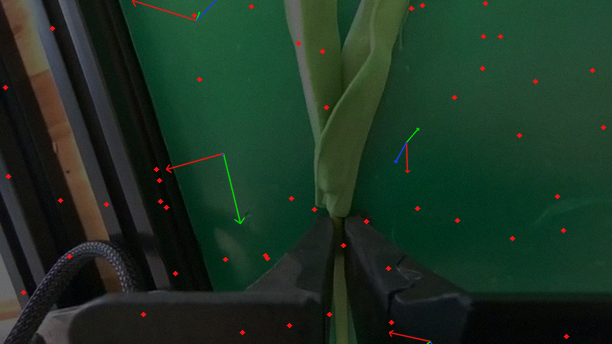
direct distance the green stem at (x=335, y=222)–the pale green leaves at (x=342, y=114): 3.5 centimetres.
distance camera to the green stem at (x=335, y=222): 10.1 centimetres.
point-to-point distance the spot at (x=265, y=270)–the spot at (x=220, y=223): 2.4 centimetres.
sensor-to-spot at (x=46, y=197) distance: 12.7 centimetres.
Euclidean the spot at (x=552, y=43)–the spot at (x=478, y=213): 5.3 centimetres.
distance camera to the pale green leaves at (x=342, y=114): 9.7 centimetres.
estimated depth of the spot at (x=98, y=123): 10.5 centimetres.
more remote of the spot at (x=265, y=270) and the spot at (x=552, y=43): The spot at (x=265, y=270).
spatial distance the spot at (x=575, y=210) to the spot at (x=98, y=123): 15.5 centimetres.
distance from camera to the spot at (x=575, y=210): 9.1 centimetres.
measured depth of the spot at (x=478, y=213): 9.8 centimetres.
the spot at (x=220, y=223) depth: 11.6 centimetres.
